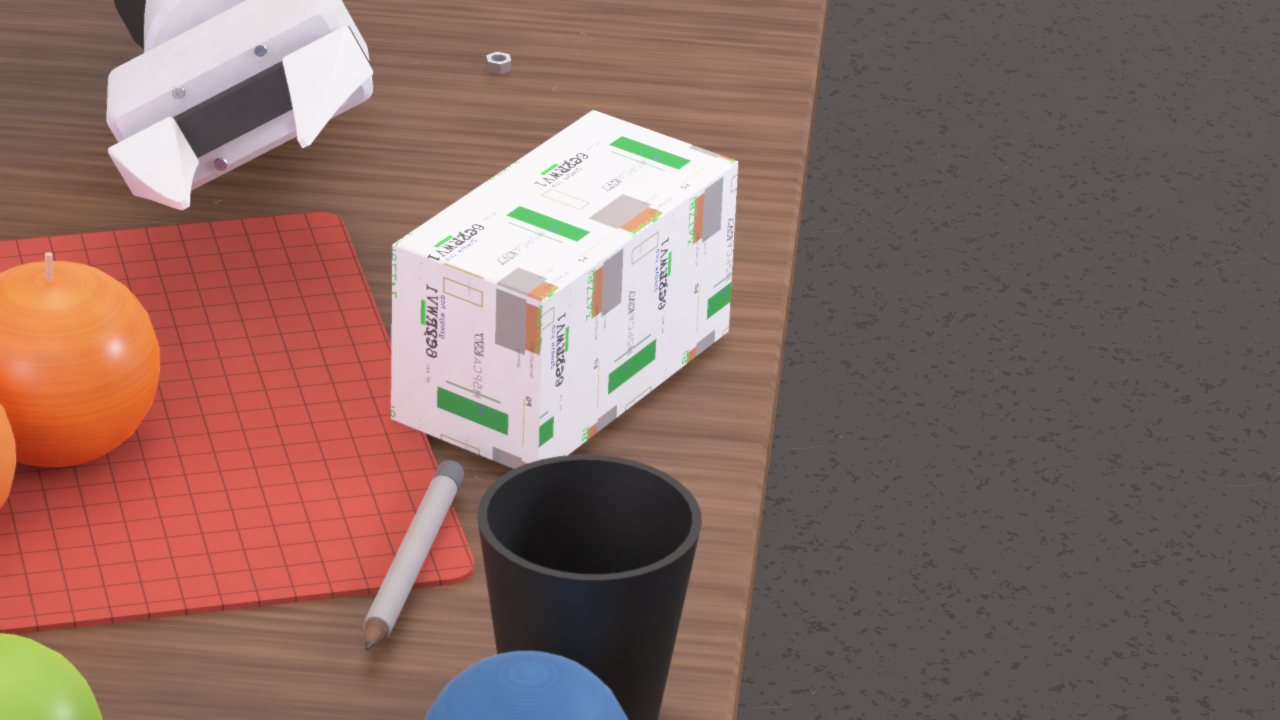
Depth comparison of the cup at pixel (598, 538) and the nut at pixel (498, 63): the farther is the nut.
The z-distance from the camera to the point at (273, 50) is 1.55m.
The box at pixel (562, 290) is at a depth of 1.45m.
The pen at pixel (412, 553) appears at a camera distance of 1.42m.
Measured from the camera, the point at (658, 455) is 1.50m away.
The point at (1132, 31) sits 3.24m from the camera.
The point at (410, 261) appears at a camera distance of 1.47m.
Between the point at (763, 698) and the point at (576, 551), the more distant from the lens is the point at (763, 698).
